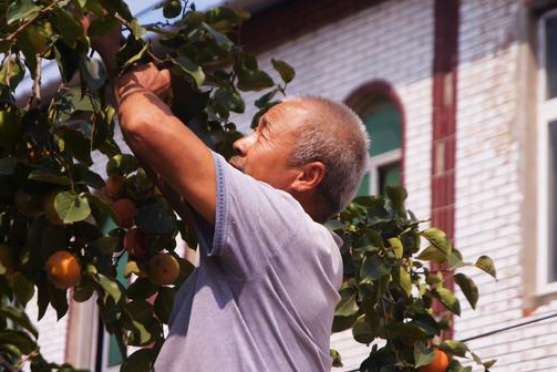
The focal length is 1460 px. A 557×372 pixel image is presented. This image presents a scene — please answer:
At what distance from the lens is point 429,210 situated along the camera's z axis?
1019cm

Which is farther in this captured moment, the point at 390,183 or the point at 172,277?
the point at 390,183

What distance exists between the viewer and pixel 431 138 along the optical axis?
10310mm

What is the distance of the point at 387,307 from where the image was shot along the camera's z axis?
4618mm

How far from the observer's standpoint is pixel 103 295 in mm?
3692

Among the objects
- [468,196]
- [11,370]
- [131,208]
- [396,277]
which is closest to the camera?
[11,370]

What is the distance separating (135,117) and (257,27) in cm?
886

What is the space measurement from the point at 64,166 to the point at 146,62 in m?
0.32

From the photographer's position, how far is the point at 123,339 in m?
3.81

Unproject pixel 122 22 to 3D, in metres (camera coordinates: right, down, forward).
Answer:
(-0.37, -0.39, 3.48)

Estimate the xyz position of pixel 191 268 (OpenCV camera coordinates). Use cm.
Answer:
(-24, 23, 399)

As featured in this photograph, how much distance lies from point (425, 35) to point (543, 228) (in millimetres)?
1814

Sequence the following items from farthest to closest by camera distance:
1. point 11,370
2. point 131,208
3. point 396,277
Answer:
point 396,277 → point 131,208 → point 11,370

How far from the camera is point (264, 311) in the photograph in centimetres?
336

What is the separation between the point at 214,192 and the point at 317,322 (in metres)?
0.48

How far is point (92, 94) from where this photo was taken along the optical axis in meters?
3.60

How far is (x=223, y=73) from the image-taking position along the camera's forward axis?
4.00m

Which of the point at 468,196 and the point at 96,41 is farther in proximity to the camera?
the point at 468,196

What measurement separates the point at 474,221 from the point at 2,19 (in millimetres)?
6697

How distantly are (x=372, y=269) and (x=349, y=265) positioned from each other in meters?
0.10

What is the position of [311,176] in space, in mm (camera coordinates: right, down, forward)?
(84, -24, 3690)

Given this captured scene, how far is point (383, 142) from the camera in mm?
10891

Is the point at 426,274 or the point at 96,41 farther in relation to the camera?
the point at 426,274
